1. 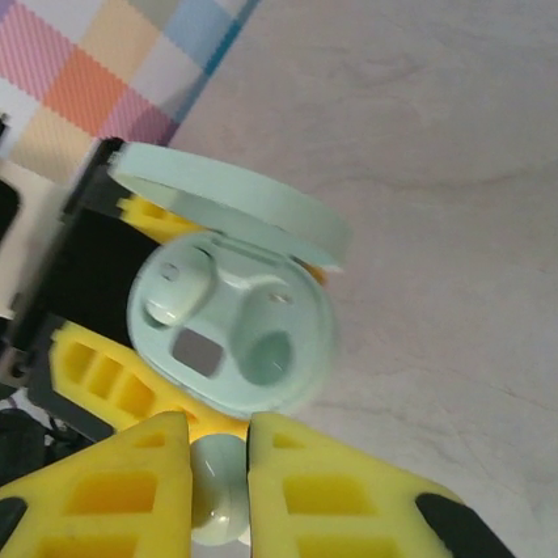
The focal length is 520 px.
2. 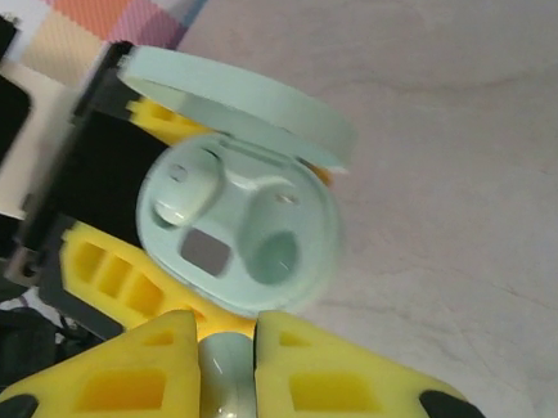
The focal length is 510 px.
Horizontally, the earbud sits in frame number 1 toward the left.
